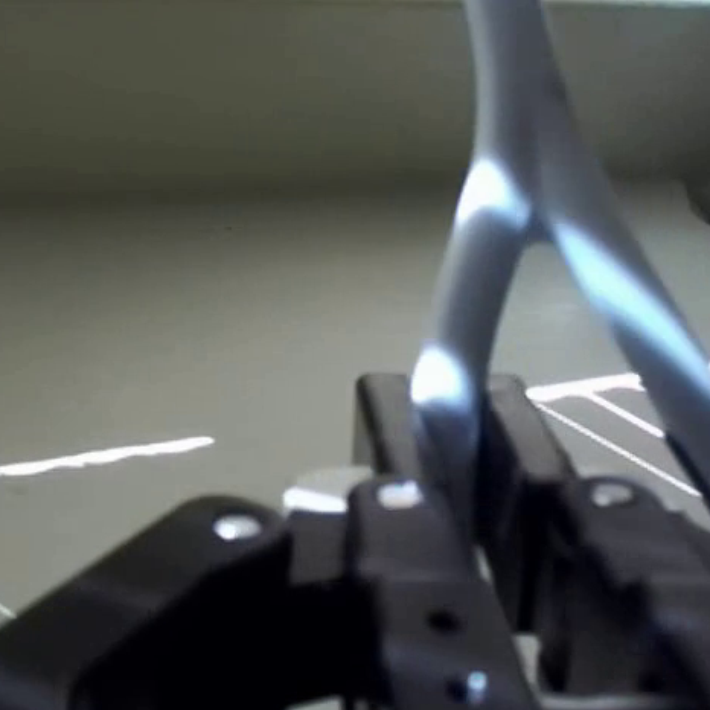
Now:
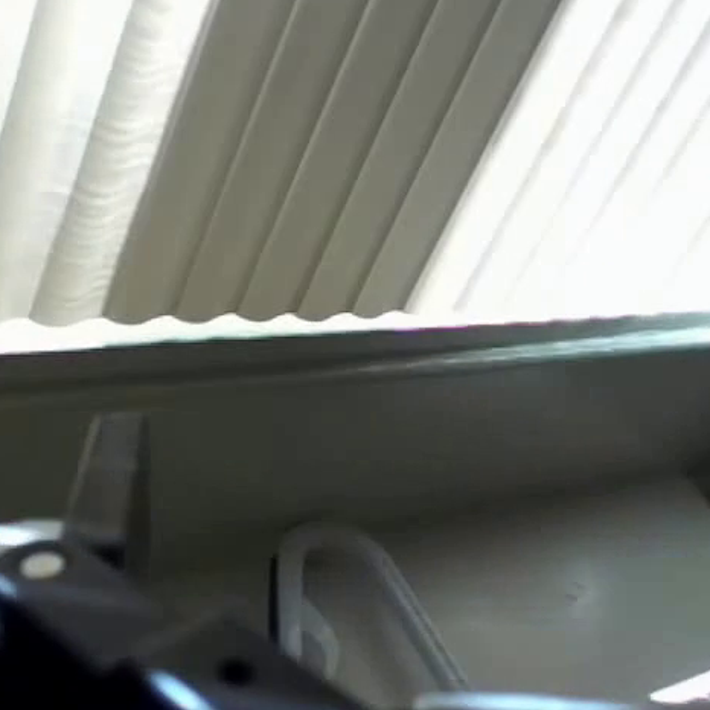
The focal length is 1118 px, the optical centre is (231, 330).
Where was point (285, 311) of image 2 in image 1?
out of view
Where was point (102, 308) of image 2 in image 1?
out of view
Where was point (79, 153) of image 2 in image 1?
out of view
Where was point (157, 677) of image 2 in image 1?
on the gripper
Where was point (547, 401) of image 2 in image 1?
[448, 54]
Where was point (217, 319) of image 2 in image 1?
out of view
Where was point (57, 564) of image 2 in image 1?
on the gripper
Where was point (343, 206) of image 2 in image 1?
out of view
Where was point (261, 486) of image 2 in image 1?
[54, 115]
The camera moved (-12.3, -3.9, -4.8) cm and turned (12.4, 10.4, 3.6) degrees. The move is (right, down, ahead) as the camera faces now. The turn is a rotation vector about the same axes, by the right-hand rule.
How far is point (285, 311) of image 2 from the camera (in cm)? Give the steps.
Match in image 1: out of view, so can't triangulate
Estimated depth ≈ 33.3 cm
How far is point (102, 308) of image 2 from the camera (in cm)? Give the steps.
Match in image 1: out of view, so can't triangulate
Estimated depth ≈ 29.7 cm
